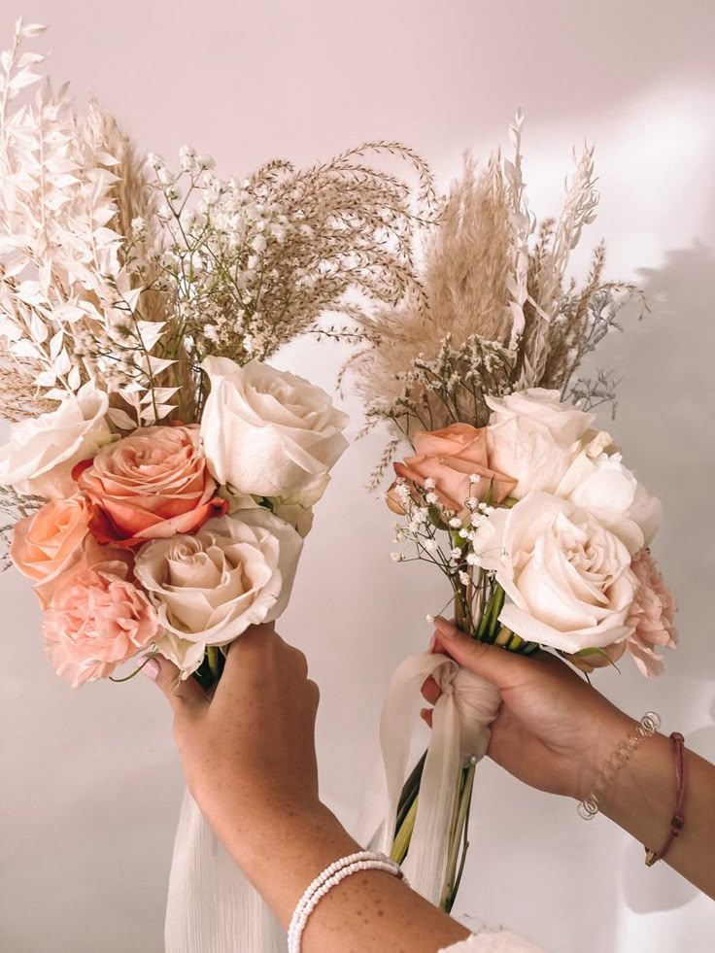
What's the spatial distance between the white satin ribbon at pixel (440, 761) and the bouquet at pixel (504, 482)? Tell me briefly.
Roughly 14.3 cm.
What's the depth of the pink carnation at pixel (97, 623) in this frame? Tell me briefly.
The pink carnation at pixel (97, 623) sits about 42.5 cm away.
Depth reading at the bouquet at pixel (504, 482)? Tell me briefly.
48.3 cm, roughly.
Tell me if the red string bracelet at pixel (678, 801) is beyond 73 cm from the camera. Yes or no?
no
Please determine how far apart the pink carnation at pixel (97, 623) and the red string bracelet at pixel (678, 801) are. Tell me briefly.
roughly 28.7 cm
